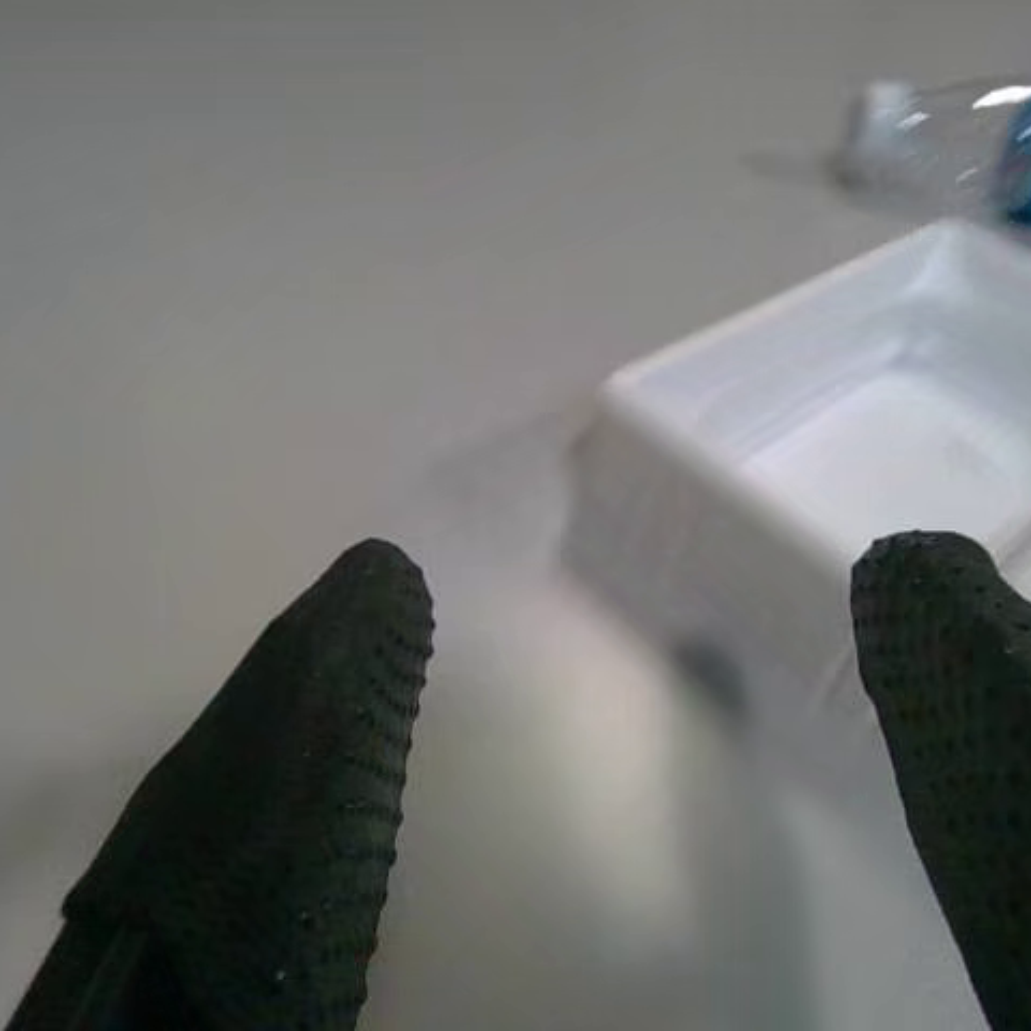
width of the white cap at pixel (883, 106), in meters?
0.020 m.
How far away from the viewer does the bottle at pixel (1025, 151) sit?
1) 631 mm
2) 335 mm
2) 335 mm
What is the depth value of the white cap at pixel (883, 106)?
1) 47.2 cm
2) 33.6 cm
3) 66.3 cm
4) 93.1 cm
2) 33.6 cm
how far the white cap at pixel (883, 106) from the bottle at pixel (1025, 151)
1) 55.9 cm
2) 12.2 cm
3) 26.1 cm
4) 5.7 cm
4) 5.7 cm
